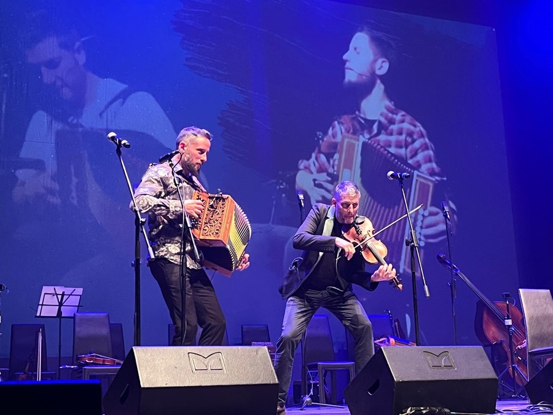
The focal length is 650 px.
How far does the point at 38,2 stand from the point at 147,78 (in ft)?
4.72

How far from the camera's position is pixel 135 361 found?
3059 mm

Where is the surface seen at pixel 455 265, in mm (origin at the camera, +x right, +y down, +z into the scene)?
(2294, 748, 8297)

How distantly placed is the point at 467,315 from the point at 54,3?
6.34m

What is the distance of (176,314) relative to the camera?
13.3ft

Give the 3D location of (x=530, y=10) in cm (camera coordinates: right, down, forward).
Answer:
(349, -271, 889)

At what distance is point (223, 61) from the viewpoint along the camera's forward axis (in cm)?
789

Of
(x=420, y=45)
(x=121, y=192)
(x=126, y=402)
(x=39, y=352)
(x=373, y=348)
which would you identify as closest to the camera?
(x=126, y=402)

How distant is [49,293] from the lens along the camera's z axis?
654cm

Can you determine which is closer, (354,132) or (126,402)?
(126,402)

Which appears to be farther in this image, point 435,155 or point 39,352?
point 435,155

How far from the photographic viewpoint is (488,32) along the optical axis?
918 centimetres

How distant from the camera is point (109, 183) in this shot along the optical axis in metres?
7.31

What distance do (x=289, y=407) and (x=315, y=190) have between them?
2.73 m

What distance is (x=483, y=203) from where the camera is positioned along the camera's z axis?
873cm

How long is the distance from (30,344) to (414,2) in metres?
6.49

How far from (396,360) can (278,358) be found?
1456 mm

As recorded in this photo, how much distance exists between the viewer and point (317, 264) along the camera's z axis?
5027 millimetres

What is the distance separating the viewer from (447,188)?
28.2ft

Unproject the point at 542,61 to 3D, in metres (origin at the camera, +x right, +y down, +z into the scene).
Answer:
(3.57, -1.95, 8.68)

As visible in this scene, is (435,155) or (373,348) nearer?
(373,348)

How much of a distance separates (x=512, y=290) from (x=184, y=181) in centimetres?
586

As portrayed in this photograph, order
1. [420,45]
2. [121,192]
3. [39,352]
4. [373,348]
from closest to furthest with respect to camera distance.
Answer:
[373,348]
[39,352]
[121,192]
[420,45]
